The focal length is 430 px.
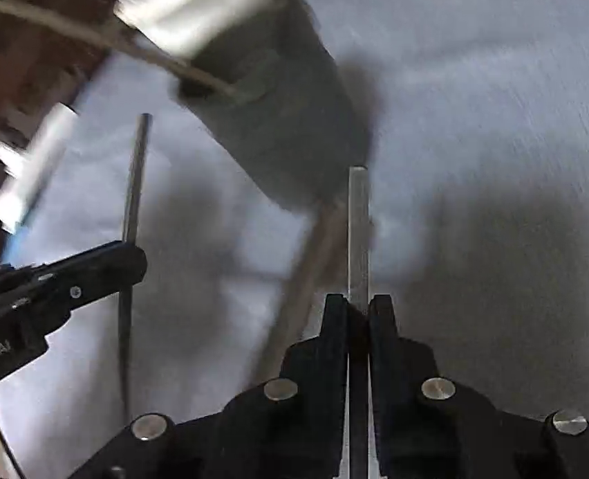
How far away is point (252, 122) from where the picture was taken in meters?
0.186

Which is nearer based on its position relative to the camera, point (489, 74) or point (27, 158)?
point (489, 74)

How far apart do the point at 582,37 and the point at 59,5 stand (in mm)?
622

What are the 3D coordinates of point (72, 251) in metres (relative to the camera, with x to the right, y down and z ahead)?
(-0.203, 0.015, 0.350)

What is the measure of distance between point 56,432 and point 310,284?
239 mm

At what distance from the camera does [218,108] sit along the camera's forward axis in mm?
176

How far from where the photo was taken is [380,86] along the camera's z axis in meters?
0.274

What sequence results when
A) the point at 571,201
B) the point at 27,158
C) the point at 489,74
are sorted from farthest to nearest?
1. the point at 27,158
2. the point at 489,74
3. the point at 571,201

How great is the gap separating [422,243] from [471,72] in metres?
0.127

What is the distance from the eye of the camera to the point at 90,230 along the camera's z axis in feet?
1.156

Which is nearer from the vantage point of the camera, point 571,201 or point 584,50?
point 571,201

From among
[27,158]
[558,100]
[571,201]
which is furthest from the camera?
[27,158]

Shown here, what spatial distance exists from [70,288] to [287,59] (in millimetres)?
128

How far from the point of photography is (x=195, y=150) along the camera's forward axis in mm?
332

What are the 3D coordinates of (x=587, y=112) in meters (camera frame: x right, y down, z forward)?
(0.167, -0.070, 0.193)

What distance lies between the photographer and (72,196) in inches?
15.68

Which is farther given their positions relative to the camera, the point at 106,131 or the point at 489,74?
the point at 106,131

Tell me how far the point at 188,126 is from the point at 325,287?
0.213 metres

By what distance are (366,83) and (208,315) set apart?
0.188 metres

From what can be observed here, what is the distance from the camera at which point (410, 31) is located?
0.290 metres

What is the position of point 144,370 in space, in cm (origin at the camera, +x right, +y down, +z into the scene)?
(-9.8, 8.5, 25.3)

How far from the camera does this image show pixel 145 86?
439 mm

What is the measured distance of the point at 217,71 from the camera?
0.715 feet
